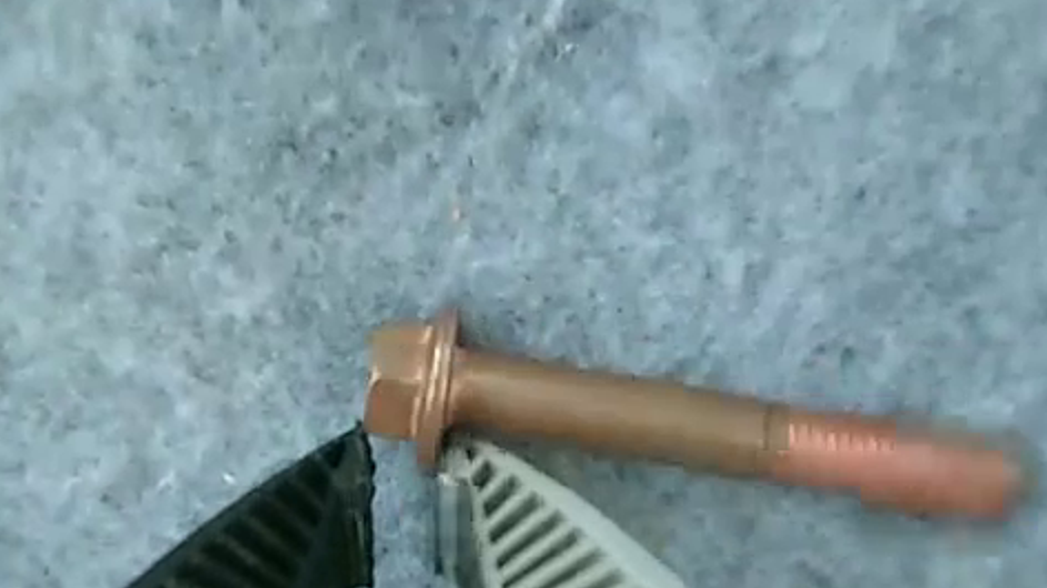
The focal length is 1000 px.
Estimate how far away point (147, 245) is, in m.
0.128
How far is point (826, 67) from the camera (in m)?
0.111
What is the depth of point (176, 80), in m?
0.123
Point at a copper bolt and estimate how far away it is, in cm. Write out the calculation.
Location: (679, 429)
Edge pixels: (369, 382), (1018, 446)
Apparent size = √((1018 − 369)² + (446 − 382)²) = 652 px
Physical size ≈ 7.5 cm
Distance = focal length × physical size ÷ apparent size = 1000 × 7.5 ÷ 652 = 11.5 cm
